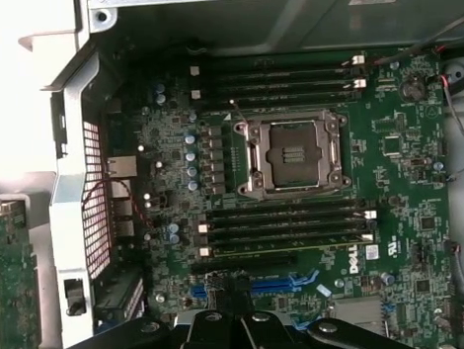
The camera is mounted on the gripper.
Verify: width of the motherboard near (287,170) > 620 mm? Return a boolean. false
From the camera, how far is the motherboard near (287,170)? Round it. 14 in
